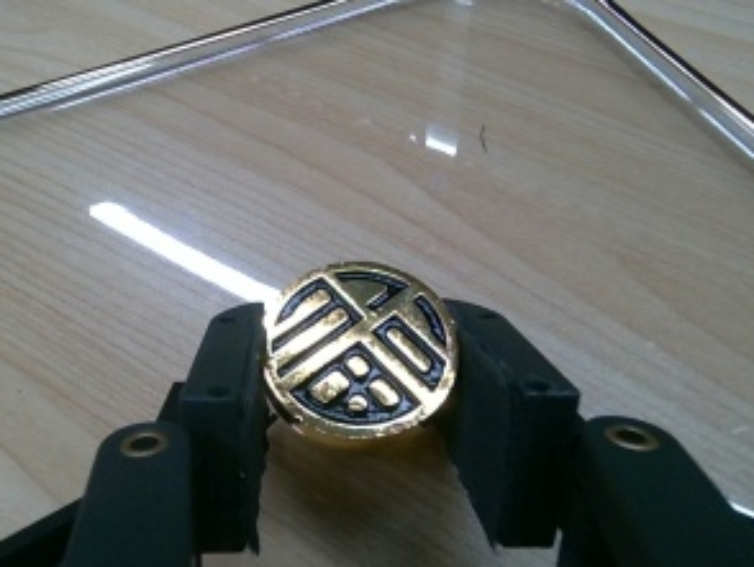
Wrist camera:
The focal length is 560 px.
After rotating the picture half a turn, is the lid at 80,193 on the left or right of the round gold knob at 360,337? -> Right.
To make the round gold knob at 360,337's bounding box enclose the lid at 80,193 as well, do you extend it on the right or left side? -> Left.
Scanning this photo from top to bottom, which do you reach first, the round gold knob at 360,337 or the lid at 80,193? -> The lid.
Which side of the photo, top or bottom, should a crop start from so that the lid at 80,193 disappears before the round gold knob at 360,337? -> Top.
